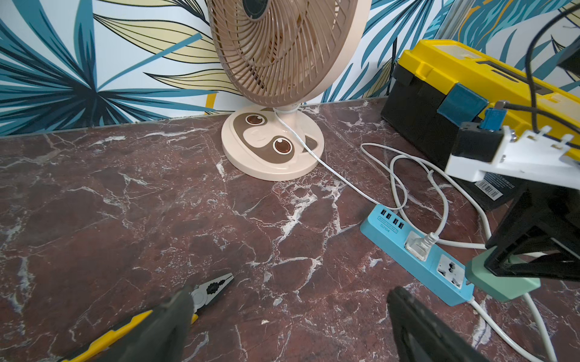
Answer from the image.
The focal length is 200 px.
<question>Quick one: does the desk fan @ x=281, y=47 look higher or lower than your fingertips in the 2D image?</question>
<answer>higher</answer>
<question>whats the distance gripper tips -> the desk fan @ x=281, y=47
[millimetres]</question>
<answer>255</answer>
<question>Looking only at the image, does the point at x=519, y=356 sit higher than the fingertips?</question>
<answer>no</answer>
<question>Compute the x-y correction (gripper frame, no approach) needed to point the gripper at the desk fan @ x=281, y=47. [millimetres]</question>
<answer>9 to the left and 112 up</answer>
